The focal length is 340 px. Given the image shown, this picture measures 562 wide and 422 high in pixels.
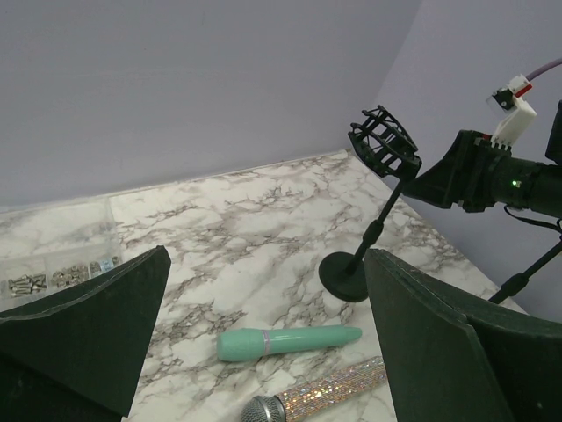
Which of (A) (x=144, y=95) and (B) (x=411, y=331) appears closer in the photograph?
(B) (x=411, y=331)

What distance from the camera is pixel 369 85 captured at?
893mm

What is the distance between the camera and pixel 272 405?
16.53 inches

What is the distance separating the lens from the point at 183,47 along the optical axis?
0.552 meters

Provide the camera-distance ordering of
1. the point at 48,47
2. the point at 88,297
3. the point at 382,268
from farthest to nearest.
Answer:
the point at 48,47, the point at 382,268, the point at 88,297

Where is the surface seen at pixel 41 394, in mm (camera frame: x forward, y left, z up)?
(71, 50, -37)

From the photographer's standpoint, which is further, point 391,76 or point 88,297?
point 391,76

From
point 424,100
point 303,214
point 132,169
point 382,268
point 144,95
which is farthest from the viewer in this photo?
point 424,100

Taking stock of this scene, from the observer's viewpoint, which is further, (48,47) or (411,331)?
(48,47)

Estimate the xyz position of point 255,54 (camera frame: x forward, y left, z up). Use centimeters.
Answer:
(63.6, 5.3, 29.9)

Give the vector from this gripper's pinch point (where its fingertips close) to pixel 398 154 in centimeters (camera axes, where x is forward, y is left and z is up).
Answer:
(28.4, -15.1, 9.6)

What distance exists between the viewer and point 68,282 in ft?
1.647

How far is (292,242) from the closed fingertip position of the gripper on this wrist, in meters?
0.549

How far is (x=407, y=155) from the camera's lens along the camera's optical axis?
43.6 centimetres

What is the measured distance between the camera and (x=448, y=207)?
0.444m

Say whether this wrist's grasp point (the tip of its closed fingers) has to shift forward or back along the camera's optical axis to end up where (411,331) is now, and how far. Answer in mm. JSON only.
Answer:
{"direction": "back", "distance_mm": 50}

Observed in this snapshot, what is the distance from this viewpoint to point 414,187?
1.557ft

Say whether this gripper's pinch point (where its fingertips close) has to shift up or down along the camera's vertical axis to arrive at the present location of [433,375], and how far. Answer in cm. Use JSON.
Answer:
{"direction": "down", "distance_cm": 2.1}

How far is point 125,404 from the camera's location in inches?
4.23

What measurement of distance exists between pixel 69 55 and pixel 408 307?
1.823ft

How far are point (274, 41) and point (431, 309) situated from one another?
0.658 meters

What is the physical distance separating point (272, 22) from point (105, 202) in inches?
17.65

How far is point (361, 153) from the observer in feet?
1.496

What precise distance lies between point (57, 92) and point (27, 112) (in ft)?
0.166

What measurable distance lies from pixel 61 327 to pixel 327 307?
56.1 centimetres

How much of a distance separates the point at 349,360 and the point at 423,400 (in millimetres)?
491

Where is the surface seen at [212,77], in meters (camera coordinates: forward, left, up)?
(0.619, 0.129, 0.248)
